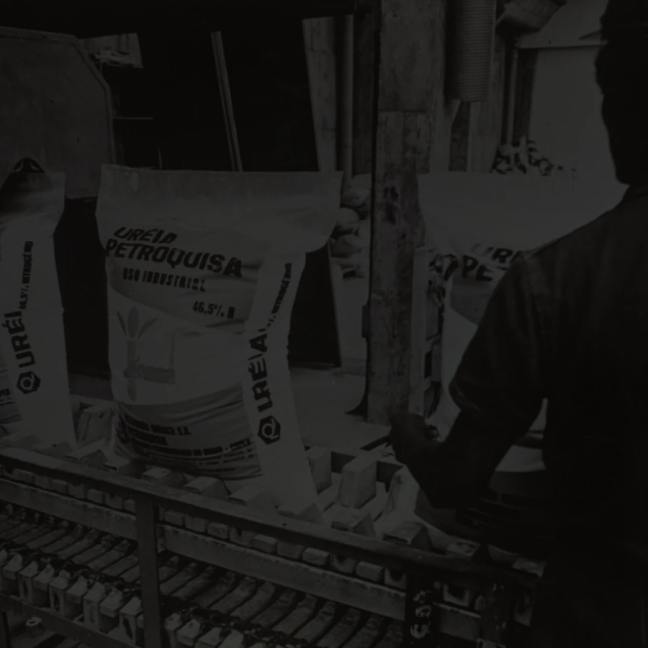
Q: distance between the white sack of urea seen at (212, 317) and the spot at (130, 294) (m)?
0.24 metres
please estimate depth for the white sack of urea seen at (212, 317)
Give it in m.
2.42 metres
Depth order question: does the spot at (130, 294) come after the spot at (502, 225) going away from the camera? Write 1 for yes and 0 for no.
1
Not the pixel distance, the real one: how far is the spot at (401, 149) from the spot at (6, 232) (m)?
1.19 metres
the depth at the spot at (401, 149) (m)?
3.08 metres
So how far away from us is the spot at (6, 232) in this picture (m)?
2.75 metres
